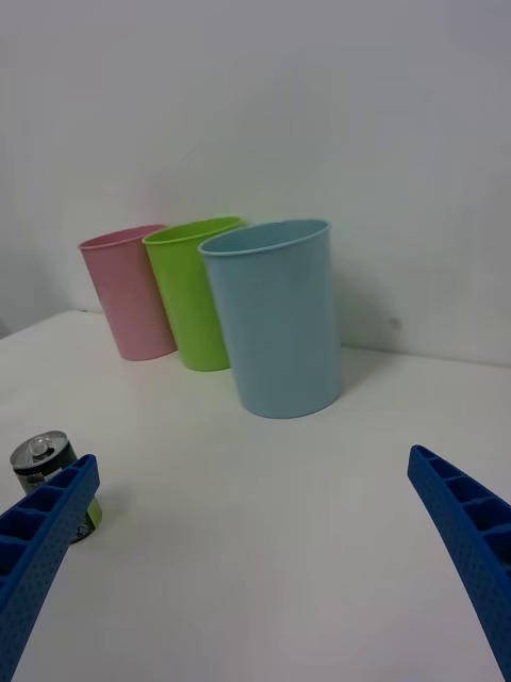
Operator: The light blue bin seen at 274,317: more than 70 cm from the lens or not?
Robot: no
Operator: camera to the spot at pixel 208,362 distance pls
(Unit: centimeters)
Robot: about 69.1 cm
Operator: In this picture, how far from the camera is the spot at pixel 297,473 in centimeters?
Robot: about 44.3 cm
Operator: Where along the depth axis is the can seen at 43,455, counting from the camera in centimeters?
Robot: about 38.4 cm
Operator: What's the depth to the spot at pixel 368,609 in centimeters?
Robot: about 30.3 cm
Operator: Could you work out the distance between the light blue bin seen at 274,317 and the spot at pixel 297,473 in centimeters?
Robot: about 17.2 cm
